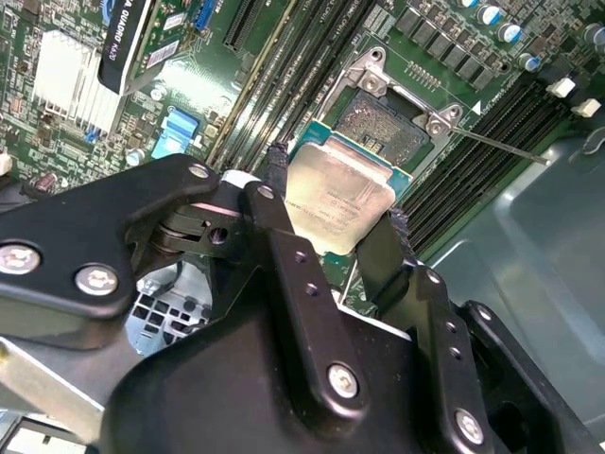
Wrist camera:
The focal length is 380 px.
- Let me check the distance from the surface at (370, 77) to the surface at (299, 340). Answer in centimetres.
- 17.1 cm
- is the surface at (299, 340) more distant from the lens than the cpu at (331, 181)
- no
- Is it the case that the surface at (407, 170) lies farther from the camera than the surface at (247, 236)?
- yes
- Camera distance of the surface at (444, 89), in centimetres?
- 20.6 cm
